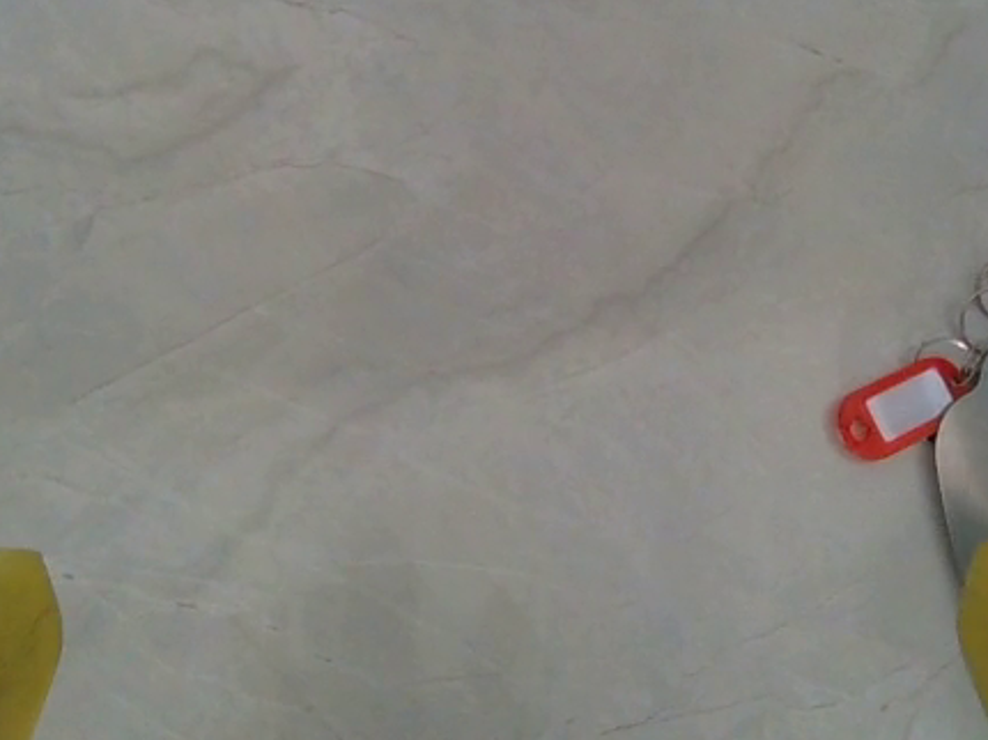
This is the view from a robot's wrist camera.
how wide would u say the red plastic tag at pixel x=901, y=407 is Approx. 2.3 cm
